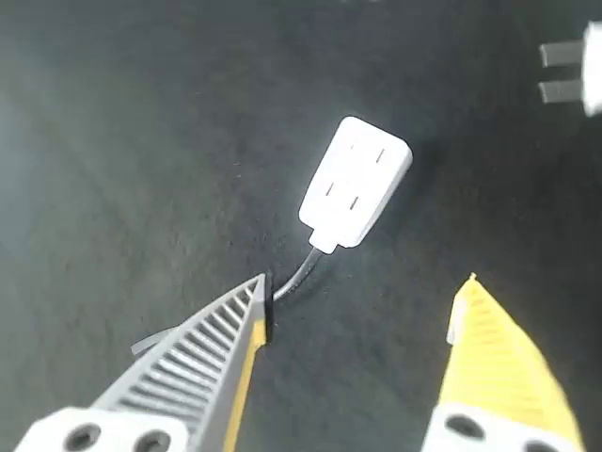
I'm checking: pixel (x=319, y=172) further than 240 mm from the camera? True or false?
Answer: False.
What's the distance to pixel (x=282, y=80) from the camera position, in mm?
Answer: Pixel (x=282, y=80) sits about 222 mm away.
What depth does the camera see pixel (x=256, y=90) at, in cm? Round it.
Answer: Looks like 23 cm.
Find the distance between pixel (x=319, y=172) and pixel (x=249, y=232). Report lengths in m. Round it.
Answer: Just about 0.06 m.
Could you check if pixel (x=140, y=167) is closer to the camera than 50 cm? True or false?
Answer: True.
